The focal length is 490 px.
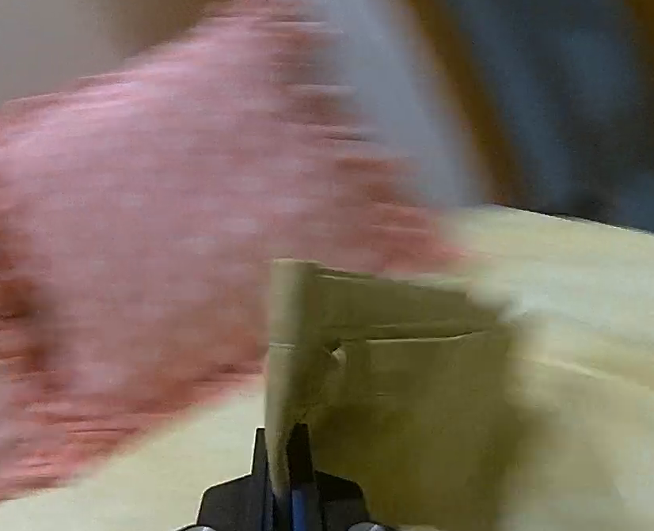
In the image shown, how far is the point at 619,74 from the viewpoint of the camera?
1.15 meters

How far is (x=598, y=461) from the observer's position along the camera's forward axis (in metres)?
0.17

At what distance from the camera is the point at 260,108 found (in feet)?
1.55

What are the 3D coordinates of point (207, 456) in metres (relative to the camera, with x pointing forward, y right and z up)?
(0.326, -0.085, -0.137)

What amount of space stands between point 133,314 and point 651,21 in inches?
57.11

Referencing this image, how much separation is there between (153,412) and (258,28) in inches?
17.71

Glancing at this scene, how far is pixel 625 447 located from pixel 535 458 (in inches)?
1.65

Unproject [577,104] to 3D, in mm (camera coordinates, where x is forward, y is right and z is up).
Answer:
(1131, 669, 440)

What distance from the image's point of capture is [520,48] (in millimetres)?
1064

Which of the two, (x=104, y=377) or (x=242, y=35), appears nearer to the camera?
(x=104, y=377)

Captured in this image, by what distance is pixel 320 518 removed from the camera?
83 millimetres

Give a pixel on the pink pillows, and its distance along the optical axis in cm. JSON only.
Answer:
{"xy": [124, 224], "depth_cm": 43.9}

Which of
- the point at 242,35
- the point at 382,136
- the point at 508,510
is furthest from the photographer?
the point at 382,136

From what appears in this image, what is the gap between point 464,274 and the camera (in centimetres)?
41.5

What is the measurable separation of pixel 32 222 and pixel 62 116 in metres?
0.12

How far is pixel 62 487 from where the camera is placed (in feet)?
1.23

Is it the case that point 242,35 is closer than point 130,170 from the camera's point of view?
No

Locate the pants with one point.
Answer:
(306,343)

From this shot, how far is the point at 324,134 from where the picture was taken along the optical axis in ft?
1.70
